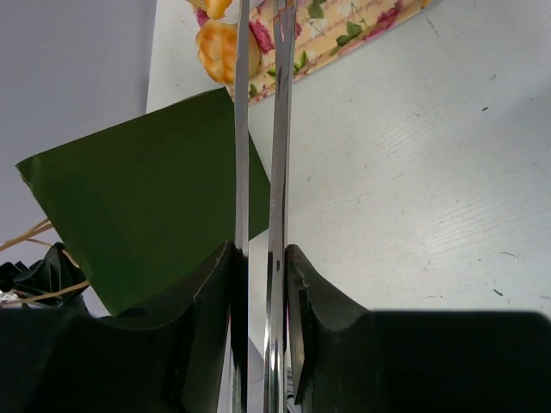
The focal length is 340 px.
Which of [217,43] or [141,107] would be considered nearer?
[217,43]

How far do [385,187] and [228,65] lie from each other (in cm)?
21.6

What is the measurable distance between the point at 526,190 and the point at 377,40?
0.533ft

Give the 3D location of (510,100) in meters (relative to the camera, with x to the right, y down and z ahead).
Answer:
(0.158, -0.075, 0.223)

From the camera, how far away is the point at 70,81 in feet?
1.86

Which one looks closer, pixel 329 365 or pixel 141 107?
pixel 329 365

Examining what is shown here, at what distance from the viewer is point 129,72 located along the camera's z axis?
0.64m

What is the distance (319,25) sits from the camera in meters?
0.30

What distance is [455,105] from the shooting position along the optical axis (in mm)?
252

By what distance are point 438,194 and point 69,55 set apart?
565 mm

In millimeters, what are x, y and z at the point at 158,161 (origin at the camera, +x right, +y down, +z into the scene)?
(-143, -62, 412)

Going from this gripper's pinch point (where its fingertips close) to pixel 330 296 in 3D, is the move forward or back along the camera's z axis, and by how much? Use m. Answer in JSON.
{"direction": "back", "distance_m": 0.062}

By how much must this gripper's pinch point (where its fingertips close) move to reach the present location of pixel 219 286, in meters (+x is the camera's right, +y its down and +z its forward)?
(-0.011, 0.006, -0.046)

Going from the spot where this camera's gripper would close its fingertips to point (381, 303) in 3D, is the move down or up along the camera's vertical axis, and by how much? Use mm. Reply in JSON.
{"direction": "down", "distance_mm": 103}

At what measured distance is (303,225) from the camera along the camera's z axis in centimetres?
49.4

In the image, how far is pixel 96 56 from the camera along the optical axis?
55.6cm

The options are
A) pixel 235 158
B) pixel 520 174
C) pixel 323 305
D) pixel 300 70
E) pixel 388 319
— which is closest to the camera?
pixel 388 319

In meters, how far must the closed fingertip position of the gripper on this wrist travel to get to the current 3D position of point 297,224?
0.36

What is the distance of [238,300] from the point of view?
0.12 metres

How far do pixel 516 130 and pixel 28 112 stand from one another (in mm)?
684

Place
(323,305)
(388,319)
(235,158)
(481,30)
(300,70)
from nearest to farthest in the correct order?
(388,319)
(323,305)
(481,30)
(300,70)
(235,158)

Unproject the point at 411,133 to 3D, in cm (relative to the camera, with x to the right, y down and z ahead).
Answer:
(11.8, -6.8, 29.1)

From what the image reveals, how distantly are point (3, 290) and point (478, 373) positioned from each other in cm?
70.4

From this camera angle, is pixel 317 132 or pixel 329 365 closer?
pixel 329 365

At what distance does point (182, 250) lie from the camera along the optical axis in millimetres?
437

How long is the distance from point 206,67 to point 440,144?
10.64 inches

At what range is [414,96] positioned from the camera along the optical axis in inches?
10.77
